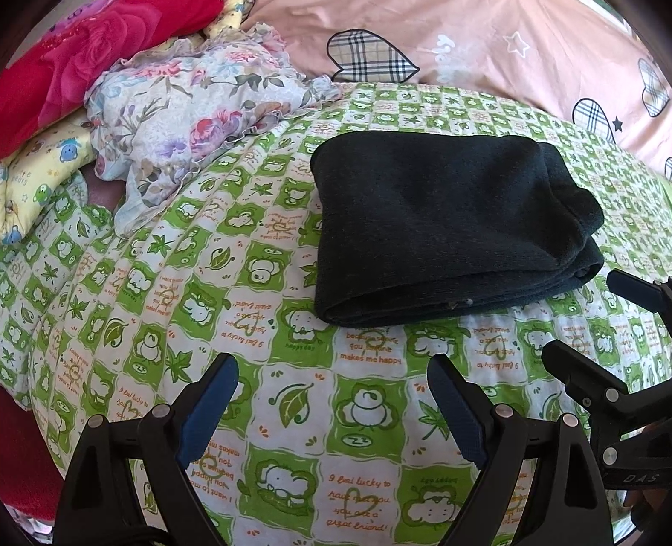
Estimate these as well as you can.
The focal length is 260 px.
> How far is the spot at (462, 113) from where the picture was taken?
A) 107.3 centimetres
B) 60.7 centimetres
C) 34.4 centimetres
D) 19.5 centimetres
C)
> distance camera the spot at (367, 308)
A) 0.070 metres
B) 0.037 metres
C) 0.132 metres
C)
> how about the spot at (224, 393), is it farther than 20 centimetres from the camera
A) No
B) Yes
A)
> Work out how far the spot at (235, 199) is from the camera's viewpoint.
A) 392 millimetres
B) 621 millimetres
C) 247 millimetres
C)
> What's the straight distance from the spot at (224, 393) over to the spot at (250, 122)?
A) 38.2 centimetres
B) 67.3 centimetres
A)
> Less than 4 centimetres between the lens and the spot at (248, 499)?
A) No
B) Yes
A)
